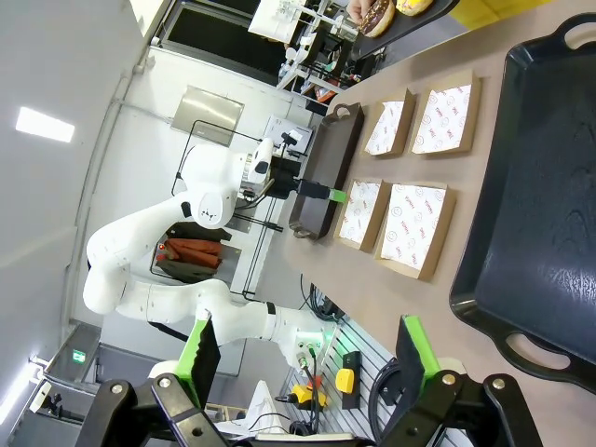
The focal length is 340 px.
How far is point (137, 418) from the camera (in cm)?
8.6
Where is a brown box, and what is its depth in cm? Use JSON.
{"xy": [423, 274], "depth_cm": 47.6}
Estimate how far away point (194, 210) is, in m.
0.69
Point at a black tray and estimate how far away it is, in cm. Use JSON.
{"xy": [526, 275], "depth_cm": 31.5}
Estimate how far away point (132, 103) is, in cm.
361.7
